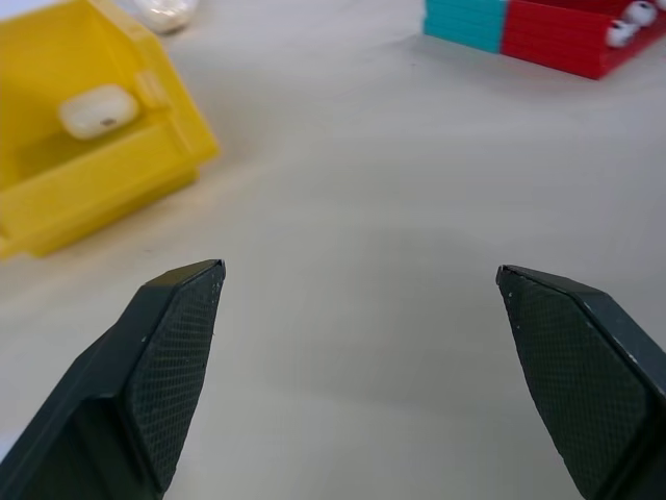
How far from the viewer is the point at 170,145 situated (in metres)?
0.22

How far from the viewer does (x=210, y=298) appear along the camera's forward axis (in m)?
0.09

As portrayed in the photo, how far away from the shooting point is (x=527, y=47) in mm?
287

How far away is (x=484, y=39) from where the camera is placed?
0.32 metres

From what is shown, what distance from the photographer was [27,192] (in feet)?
0.64

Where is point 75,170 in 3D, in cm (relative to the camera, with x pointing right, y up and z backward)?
(-12.8, 4.1, -20.2)

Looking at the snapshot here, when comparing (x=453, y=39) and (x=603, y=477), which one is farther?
(x=453, y=39)

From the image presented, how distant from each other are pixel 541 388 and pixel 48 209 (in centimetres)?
21.7

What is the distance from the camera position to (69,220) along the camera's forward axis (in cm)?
19.7

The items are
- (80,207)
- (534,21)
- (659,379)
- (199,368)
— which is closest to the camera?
(659,379)

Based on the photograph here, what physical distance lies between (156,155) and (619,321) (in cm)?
21.2

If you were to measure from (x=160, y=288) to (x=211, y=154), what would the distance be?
16.7 cm

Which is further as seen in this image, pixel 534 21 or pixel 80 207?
pixel 534 21

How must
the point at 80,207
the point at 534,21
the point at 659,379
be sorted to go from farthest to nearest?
the point at 534,21 → the point at 80,207 → the point at 659,379

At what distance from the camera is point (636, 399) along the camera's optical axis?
0.193 ft

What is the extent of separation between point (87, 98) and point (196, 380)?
26.3 centimetres

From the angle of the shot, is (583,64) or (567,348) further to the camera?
(583,64)

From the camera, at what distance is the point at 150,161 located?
8.37 inches

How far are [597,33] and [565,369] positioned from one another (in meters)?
0.27

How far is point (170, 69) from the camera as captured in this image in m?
0.23

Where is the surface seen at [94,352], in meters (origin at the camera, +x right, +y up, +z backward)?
(-0.036, -0.015, -0.062)

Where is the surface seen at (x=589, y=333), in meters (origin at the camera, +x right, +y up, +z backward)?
(0.043, -0.014, -0.068)
